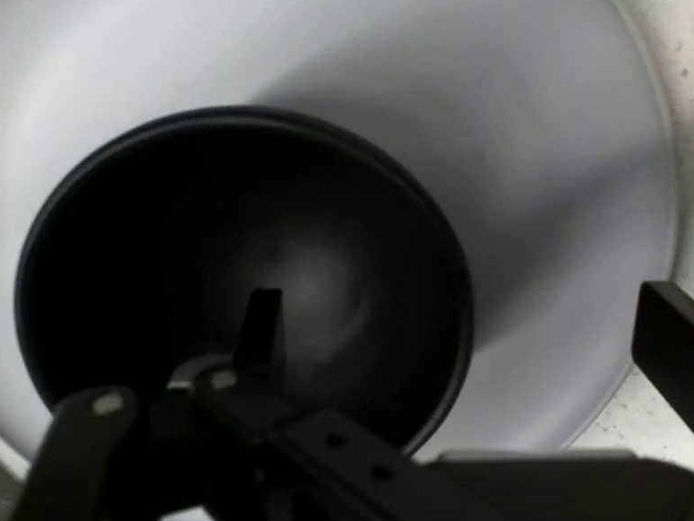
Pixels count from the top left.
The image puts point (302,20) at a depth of 7.9 inches.
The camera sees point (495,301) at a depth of 9.6 inches.
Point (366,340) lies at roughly 8.2 inches from the camera.
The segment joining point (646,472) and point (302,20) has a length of 6.4 inches.
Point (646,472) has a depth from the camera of 3.6 inches.
